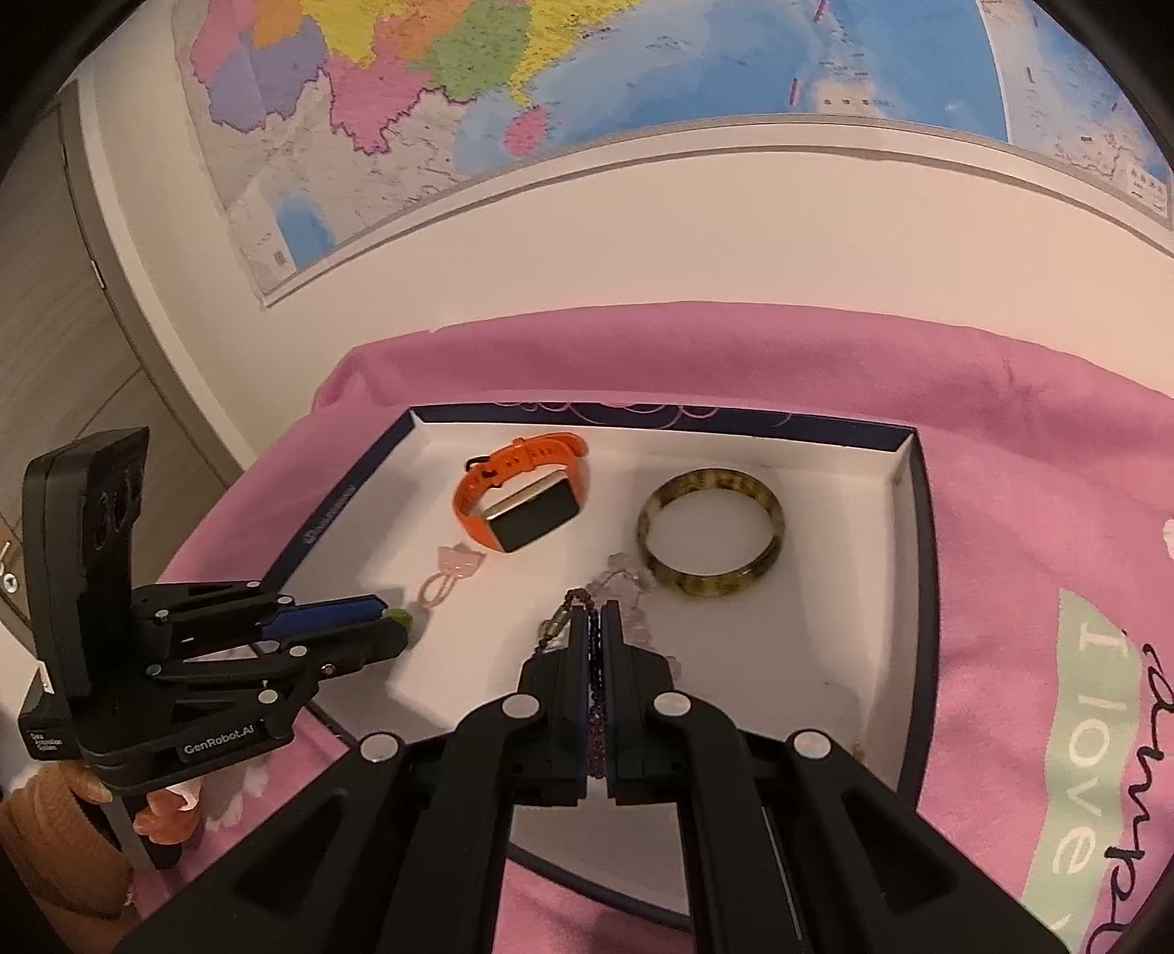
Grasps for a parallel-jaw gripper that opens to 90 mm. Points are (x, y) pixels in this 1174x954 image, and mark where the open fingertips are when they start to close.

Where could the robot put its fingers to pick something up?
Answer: [[614, 542], [807, 519]]

